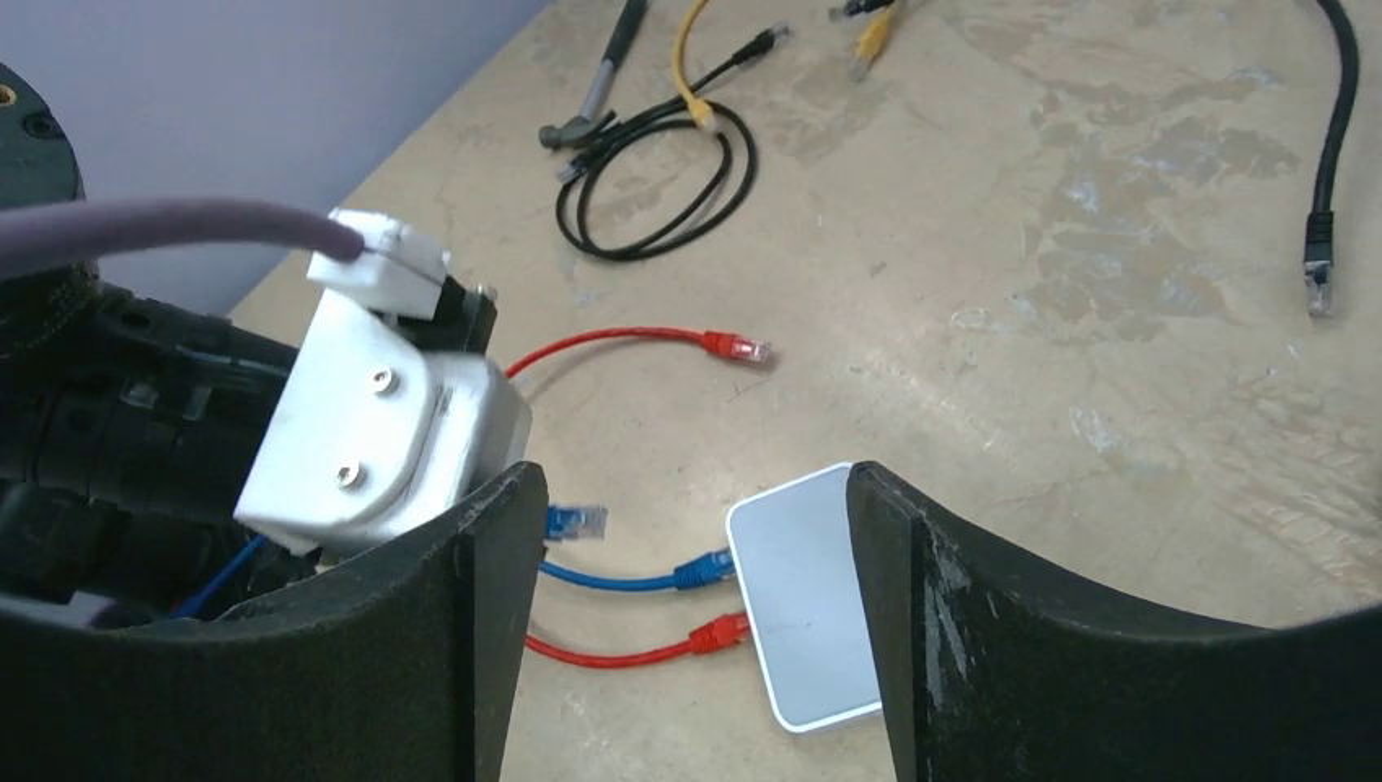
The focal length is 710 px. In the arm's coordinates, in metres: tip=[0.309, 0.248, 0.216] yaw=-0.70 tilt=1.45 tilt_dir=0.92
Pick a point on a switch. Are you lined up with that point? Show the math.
Switch: at (805, 619)
Going straight down, the gripper lands at: (865, 704)
Gap right in the picture ≈ -0.019 m
Gap up in the picture ≈ 0.035 m
Picture right, in the arm's axes = (cos(yaw), sin(yaw)) = (cos(-0.70), sin(-0.70)) = (0.765, -0.644)
Picture up, in the arm's axes = (-sin(yaw), cos(yaw)) = (0.644, 0.765)
Move = gap right × picture right + gap up × picture up = -0.019 × (0.765, -0.644) + 0.035 × (0.644, 0.765) = (0.008, 0.039) m
Target = tip + move = (0.309, 0.248) + (0.008, 0.039) = (0.317, 0.287) m
Length of the move = √(0.008² + 0.039²) = 0.040 m
Lined up (within 0.02 m)? 0.040 ≥ 0.02, so no
